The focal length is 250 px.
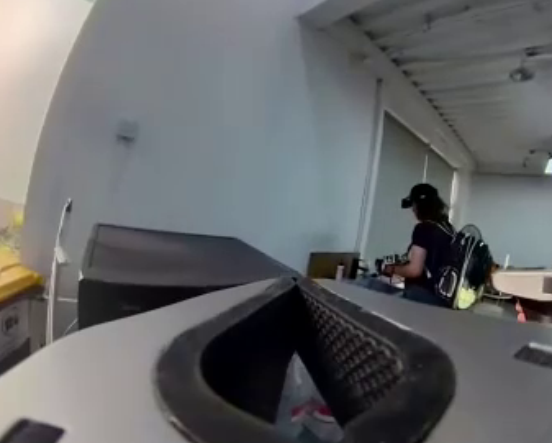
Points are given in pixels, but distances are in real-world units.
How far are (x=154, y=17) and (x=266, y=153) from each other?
100.8 cm

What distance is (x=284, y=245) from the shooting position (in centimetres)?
175.0

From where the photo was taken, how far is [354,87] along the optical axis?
1.90 metres

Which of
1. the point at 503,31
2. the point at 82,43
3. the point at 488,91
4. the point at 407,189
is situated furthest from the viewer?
the point at 407,189

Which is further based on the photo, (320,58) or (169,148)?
(320,58)

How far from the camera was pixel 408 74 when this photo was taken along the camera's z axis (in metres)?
2.15

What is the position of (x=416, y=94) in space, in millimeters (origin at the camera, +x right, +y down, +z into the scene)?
(1696, -1445, 2386)

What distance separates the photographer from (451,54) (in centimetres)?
161.1

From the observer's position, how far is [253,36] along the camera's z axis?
1241 mm

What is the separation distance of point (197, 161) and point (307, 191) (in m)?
0.84

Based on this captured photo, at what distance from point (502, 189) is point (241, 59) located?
5651 millimetres

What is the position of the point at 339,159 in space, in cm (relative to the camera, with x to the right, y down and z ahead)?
(52.9, -49.5, 194.2)

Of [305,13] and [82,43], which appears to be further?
[305,13]

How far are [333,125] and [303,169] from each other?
0.48 meters

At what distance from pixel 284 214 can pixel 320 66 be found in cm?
116.2

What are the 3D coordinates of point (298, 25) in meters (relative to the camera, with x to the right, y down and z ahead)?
(0.153, -1.407, 1.410)

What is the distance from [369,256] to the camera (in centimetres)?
268.4

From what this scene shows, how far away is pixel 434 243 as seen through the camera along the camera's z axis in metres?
1.42

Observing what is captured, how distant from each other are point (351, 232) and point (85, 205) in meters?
1.97

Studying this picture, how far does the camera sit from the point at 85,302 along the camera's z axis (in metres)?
0.45

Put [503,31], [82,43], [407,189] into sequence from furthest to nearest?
[407,189]
[503,31]
[82,43]

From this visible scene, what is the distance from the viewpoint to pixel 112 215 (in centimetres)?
107.2

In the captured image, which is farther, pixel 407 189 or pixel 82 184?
pixel 407 189
